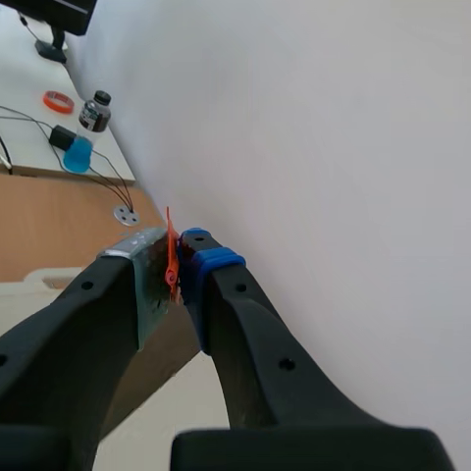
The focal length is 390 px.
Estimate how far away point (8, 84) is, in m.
1.121
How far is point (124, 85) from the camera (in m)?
1.208
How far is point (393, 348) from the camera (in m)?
0.610
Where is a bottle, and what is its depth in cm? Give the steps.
Location: (94, 117)
Edges: (77, 127), (98, 136)
Apparent size = √((98 − 77)² + (136 − 127)²) = 23 px
Physical size ≈ 5.7 cm
Distance from the camera = focal length × physical size / apparent size = 390 × 5.7 / 23 = 96.7 cm
